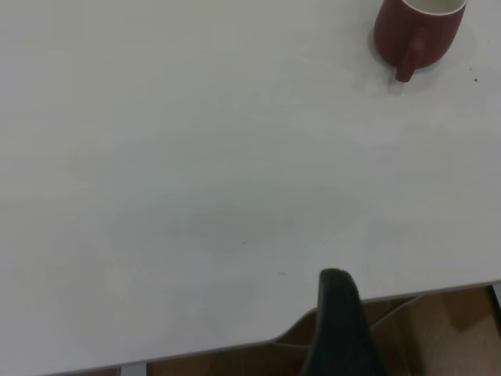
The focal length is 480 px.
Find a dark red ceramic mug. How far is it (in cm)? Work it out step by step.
Location: (415, 30)
Opposite edges: (374, 41), (452, 41)
Apparent size = 452 - 374 = 78 px
Actual size ≈ 8.7 cm
Depth = focal length × actual size / apparent size = 480 × 8.7 / 78 = 53.5 cm
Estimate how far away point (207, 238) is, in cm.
48.1
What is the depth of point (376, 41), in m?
0.576
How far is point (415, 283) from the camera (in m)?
0.465
